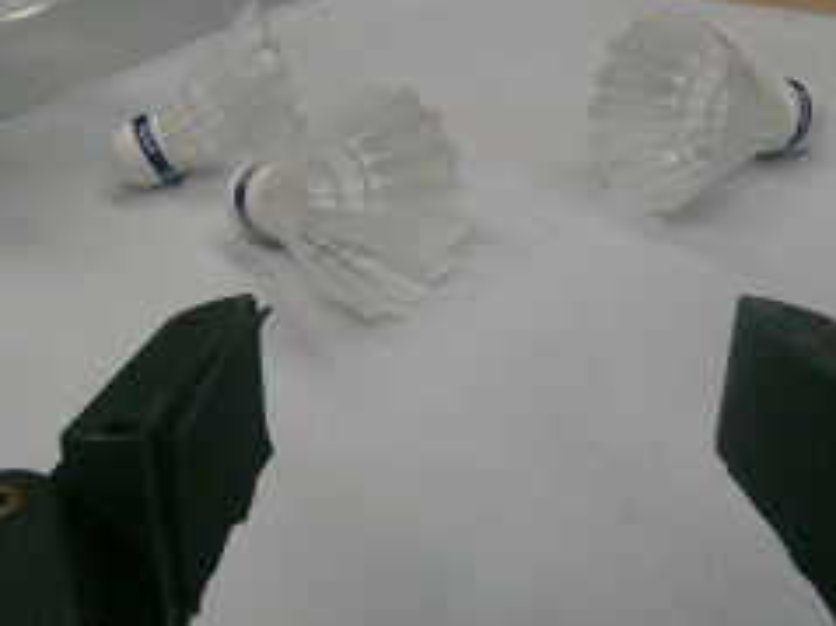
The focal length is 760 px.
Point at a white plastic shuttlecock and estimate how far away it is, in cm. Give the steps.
Pixel: (687, 113)
Endpoints: (637, 211), (736, 54)
Span in pixels = sqrt((736 - 637)**2 + (211 - 54)**2) = 186 px
Real span ~ 5.6 cm
Distance = focal length * real span / span in pixels = 760 * 5.6 / 186 = 22.9 cm
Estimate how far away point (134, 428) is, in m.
0.066
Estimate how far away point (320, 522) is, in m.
0.169
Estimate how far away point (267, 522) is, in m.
0.170
